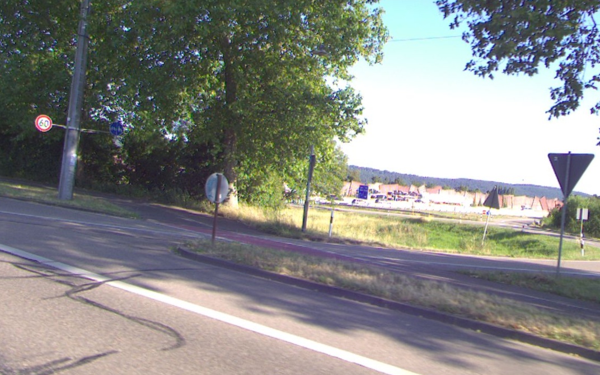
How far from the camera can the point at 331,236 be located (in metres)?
21.4

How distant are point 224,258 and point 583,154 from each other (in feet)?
27.2

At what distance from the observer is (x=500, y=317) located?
7.17 meters

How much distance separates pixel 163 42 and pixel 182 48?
1236 millimetres

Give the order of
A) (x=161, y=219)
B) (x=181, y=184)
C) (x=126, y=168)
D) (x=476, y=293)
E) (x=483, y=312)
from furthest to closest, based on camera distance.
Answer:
(x=126, y=168), (x=181, y=184), (x=161, y=219), (x=476, y=293), (x=483, y=312)

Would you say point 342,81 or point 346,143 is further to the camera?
point 342,81

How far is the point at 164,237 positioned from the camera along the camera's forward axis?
14.3 m

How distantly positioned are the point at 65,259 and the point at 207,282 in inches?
93.2

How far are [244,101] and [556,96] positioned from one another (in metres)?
16.4

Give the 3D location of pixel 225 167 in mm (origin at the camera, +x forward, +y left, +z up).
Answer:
(26036, 3300, 870)

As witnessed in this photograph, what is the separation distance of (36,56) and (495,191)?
23.4 metres

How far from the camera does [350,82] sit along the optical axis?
28.1 metres

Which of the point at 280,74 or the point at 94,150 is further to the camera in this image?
the point at 94,150

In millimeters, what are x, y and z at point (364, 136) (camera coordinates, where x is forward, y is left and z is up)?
(24301, -2880, 2184)

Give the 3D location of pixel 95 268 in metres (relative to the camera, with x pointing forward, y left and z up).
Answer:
(8.65, 2.95, -1.16)

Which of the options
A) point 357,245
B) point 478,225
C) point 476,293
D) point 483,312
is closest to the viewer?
point 483,312

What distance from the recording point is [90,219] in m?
18.4

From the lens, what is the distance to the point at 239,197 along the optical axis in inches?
1226

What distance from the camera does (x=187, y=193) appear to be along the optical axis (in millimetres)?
32658

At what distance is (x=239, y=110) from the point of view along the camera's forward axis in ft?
72.8

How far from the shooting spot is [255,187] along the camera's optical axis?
3104cm

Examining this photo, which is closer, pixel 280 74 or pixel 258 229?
pixel 258 229

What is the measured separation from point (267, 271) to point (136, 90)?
15.4 m
